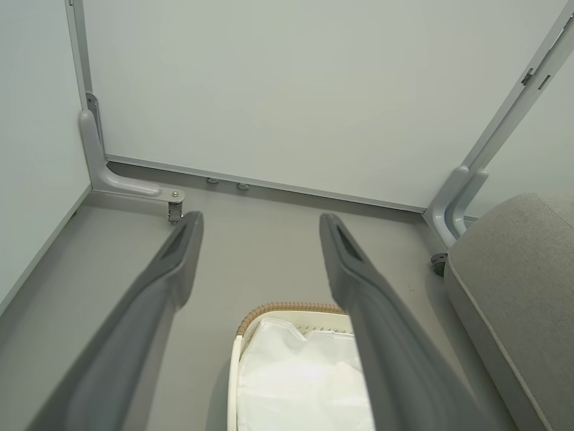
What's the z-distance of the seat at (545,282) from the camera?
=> Estimated at 49.9 centimetres.
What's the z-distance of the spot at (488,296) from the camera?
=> Estimated at 58.7 centimetres.
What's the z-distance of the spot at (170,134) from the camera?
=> Estimated at 68.4 centimetres.
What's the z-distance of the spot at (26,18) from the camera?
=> Estimated at 32.3 centimetres.
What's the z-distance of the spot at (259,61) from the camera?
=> Estimated at 60.0 centimetres.
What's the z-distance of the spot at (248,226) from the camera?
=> Estimated at 76.3 centimetres.
